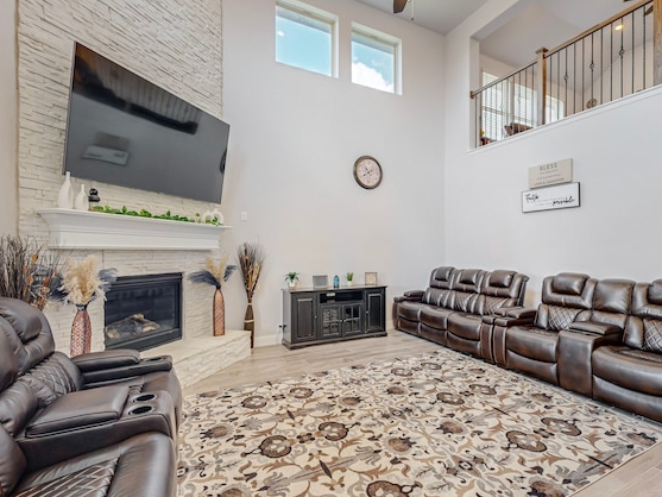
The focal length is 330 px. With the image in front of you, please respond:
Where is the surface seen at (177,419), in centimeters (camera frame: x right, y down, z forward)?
(-92, 102, 194)

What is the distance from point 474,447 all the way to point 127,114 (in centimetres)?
377

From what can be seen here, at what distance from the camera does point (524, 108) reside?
277 inches

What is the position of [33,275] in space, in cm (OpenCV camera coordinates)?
(-209, 19, 225)

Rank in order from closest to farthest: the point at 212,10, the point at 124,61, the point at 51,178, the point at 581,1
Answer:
the point at 51,178
the point at 124,61
the point at 212,10
the point at 581,1

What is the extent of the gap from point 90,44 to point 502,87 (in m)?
6.79

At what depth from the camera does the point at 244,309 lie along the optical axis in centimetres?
442

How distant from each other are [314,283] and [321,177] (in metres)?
1.57

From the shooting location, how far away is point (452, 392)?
10.0ft

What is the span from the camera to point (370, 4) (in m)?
5.24

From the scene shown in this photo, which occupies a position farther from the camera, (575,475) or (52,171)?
(52,171)

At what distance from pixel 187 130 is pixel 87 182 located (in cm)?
115

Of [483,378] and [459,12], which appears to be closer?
[483,378]

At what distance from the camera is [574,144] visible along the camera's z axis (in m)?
4.18

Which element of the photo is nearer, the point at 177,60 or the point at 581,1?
the point at 177,60

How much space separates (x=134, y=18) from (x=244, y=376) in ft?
12.3

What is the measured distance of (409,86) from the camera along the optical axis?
5.77 metres

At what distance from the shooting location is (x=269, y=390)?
3.05 m

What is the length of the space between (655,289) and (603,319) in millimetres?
487

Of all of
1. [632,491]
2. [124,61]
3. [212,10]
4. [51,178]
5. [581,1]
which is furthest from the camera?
[581,1]

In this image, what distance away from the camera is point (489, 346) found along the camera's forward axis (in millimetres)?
3846

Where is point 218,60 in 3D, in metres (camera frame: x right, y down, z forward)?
(-1.44, -2.38, 4.17)

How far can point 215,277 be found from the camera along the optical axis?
156 inches
